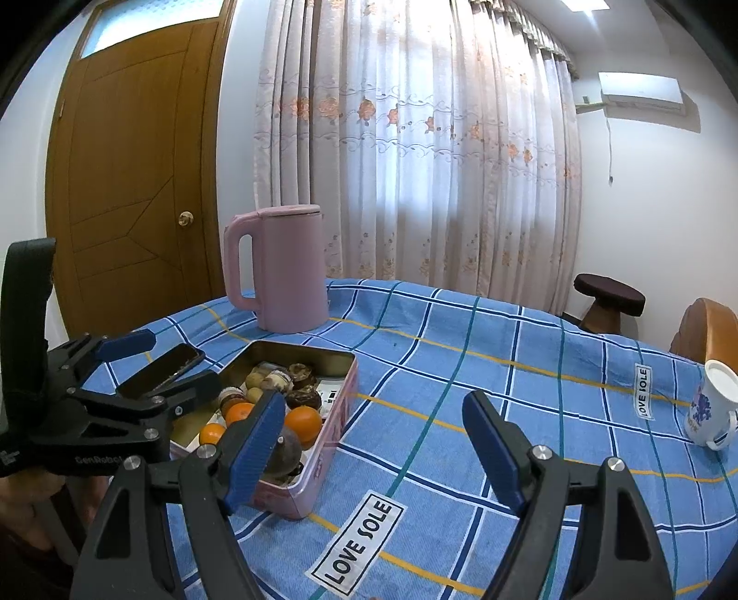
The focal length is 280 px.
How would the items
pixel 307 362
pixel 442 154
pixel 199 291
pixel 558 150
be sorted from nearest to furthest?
1. pixel 307 362
2. pixel 199 291
3. pixel 442 154
4. pixel 558 150

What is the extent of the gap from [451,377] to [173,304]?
3.568 feet

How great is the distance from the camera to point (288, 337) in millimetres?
466

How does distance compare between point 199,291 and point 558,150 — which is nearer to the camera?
point 199,291

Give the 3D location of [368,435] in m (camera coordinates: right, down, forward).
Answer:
(-0.004, 0.120, 0.273)

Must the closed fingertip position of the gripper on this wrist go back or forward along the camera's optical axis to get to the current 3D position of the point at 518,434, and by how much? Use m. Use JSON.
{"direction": "back", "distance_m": 0.049}

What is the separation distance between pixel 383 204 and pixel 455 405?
3.392 ft

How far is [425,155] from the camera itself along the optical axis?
113.2 cm

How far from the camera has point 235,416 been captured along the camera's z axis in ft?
0.770

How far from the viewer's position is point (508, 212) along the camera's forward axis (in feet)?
4.823

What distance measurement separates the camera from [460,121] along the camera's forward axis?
1.139 metres

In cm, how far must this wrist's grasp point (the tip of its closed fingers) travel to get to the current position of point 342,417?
16.5

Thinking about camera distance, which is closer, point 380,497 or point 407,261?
point 380,497

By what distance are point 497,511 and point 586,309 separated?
2.467m

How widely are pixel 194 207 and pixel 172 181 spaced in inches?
5.89

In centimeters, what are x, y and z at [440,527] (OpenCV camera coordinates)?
(5.4, 16.5, 17.3)

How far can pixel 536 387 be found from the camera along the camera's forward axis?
33.0 cm

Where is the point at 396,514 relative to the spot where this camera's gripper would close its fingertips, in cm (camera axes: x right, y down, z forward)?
(1.9, 12.1, 5.8)

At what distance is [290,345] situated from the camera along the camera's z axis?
355 millimetres

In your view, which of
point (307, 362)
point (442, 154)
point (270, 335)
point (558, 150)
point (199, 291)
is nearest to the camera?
point (307, 362)

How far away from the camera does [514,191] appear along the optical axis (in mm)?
1440

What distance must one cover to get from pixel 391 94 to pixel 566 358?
1.222 metres

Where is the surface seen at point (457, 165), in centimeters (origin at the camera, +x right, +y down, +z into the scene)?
(43.5, -77.3, 124.8)

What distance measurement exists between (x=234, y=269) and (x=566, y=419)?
519mm

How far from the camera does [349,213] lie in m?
1.107

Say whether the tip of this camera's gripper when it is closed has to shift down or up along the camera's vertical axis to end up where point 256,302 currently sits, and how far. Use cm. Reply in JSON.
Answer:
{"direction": "up", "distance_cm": 6.3}
